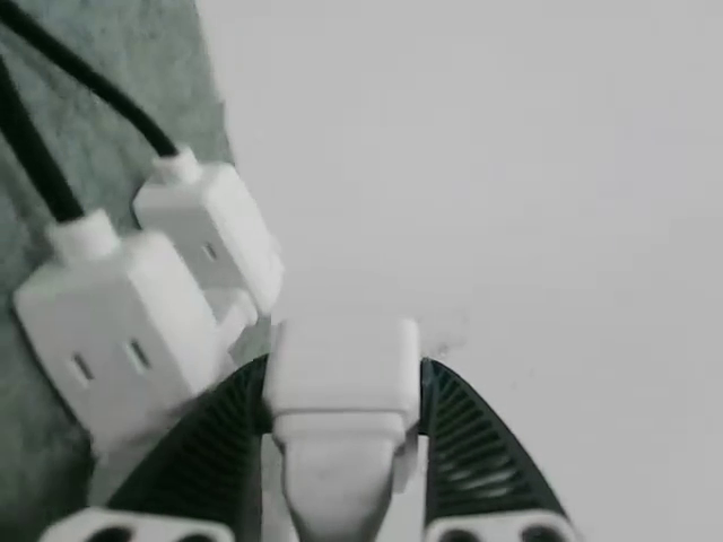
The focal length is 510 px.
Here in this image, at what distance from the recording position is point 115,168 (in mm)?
135

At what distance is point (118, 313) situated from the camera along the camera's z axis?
0.310 ft

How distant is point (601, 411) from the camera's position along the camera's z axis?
0.281 m

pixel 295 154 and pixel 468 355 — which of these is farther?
pixel 468 355

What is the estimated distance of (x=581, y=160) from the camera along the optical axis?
24.2 centimetres

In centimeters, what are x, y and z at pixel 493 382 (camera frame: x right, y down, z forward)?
(6.5, 6.0, 27.5)

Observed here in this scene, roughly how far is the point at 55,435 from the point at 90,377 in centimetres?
1.3

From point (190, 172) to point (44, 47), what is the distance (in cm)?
4.2

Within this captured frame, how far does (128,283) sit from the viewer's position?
92 millimetres

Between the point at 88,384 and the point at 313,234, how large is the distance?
148mm

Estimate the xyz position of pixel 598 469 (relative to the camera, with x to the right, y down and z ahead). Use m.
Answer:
(0.130, 0.113, 0.293)

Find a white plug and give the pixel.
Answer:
(340,351)

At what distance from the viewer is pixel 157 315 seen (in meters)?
0.096

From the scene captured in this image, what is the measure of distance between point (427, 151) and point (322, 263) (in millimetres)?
72

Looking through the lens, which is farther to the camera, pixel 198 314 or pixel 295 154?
pixel 295 154

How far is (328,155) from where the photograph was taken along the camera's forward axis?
23.0 centimetres

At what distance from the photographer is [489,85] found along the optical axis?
22.8cm

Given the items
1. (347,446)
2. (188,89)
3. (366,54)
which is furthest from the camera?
(366,54)
